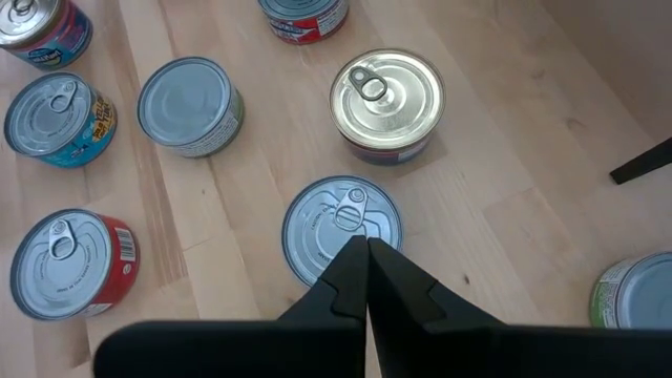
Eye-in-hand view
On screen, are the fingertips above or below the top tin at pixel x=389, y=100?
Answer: below
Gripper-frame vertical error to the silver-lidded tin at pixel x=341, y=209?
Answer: down 4.3 cm
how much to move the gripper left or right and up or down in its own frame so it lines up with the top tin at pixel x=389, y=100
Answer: right 2.7 cm and up 3.1 cm
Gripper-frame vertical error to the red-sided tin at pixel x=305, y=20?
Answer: up 9.3 cm
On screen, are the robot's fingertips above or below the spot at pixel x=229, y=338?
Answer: above
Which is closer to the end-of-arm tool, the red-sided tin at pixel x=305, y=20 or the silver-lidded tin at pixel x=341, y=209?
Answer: silver-lidded tin
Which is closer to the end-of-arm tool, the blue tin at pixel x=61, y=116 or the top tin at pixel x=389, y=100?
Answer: top tin
